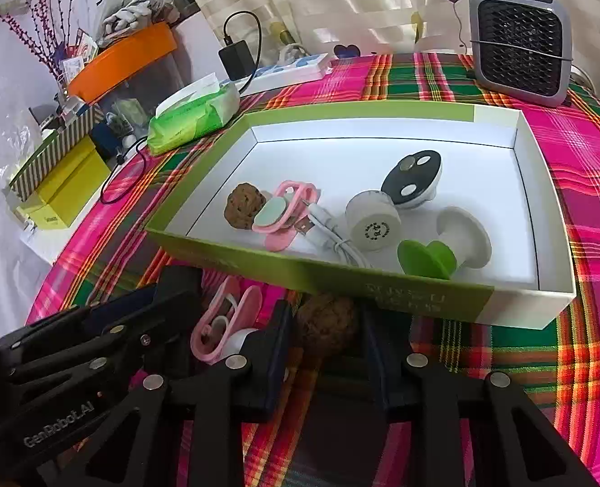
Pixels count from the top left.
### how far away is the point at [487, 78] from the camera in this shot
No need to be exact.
8 in

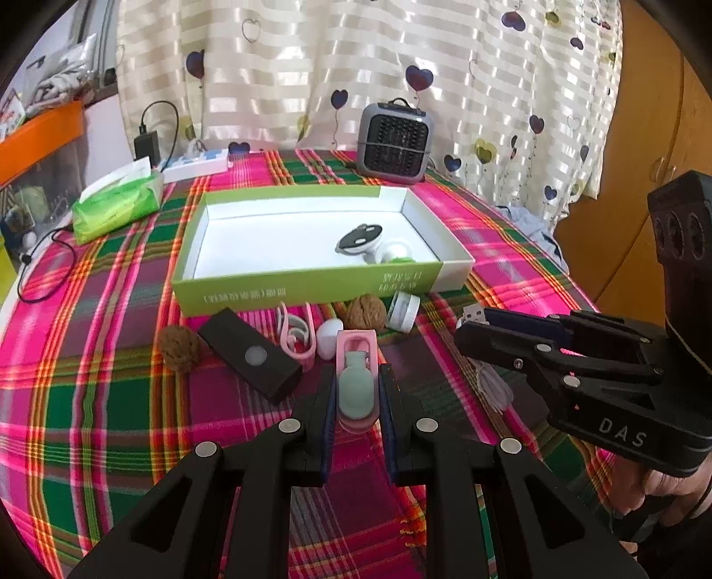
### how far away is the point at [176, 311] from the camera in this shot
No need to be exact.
7 in

